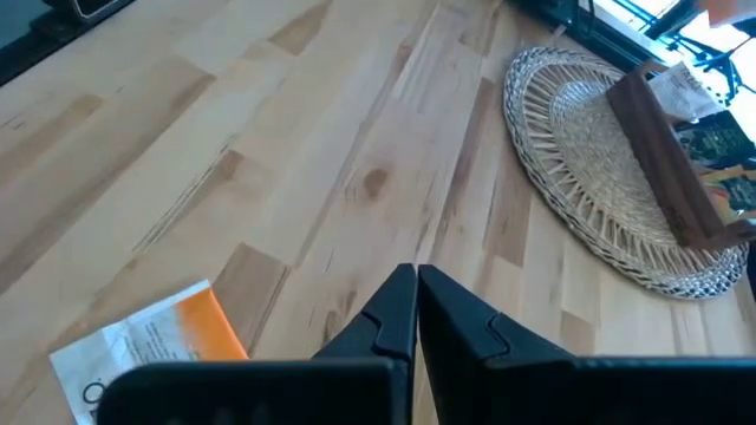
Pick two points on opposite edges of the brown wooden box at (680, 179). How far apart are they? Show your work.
Real span ≈ 24.0 cm
Edge pixels: (615, 85), (726, 246)
Apparent span = √((726 − 615)² + (246 − 85)²) = 196 px
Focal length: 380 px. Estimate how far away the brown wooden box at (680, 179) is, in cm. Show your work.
Depth = focal length × real span / apparent span = 380 × 24.0 / 196 = 46.5 cm
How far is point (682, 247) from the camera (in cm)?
44.2
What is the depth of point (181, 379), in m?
0.034
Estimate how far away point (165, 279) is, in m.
0.232
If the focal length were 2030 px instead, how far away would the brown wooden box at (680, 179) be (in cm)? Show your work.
Depth = focal length × real span / apparent span = 2030 × 24.0 / 196 = 248.6 cm
